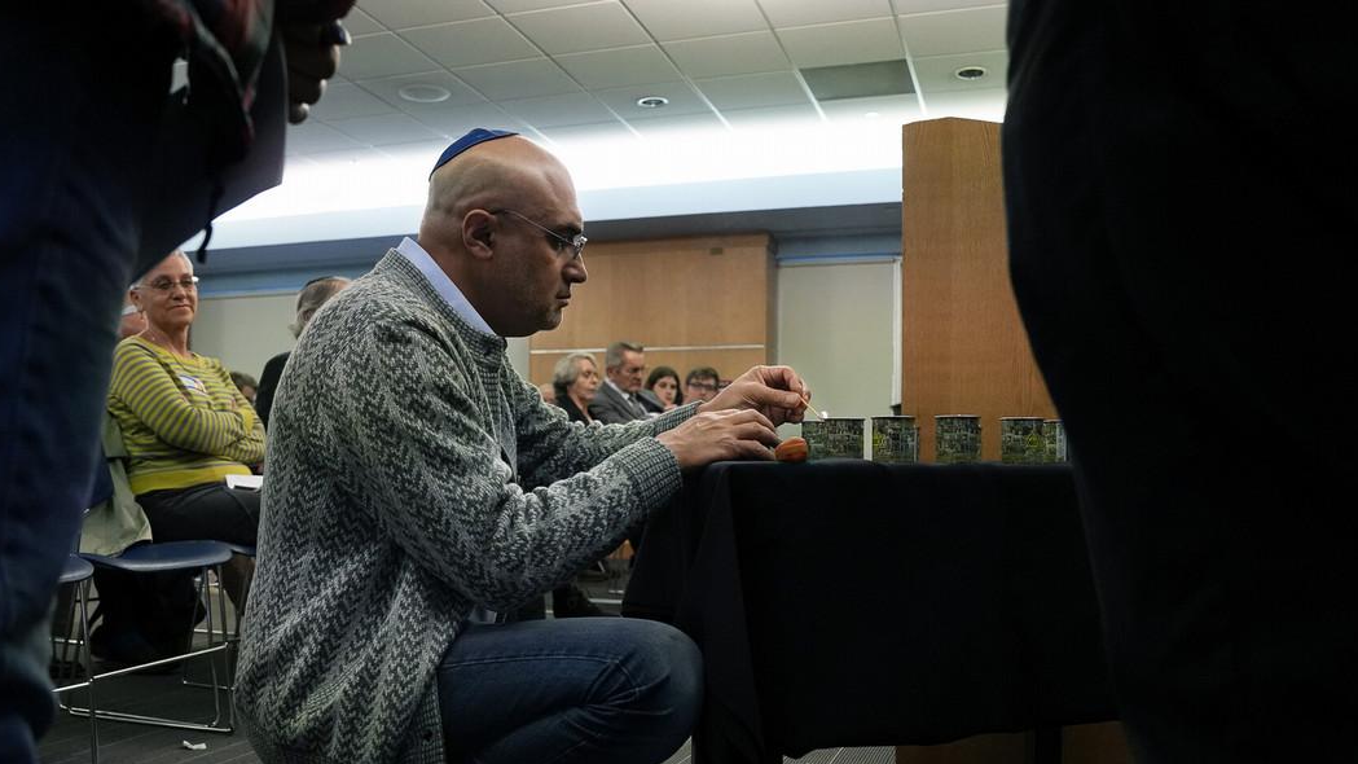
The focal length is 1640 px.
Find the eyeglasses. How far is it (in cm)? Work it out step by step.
Pixel: (553, 236)
Edges: (491, 209), (584, 250)
Apparent size = sqrt((584 - 491)^2 + (250 - 209)^2) = 102 px
Physical size ≈ 12.6 cm
Distance from the camera = focal length * physical size / apparent size = 1640 * 12.6 / 102 = 202.6 cm
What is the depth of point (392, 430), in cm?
172.7
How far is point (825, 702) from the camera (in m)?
1.79
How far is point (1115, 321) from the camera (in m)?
0.98
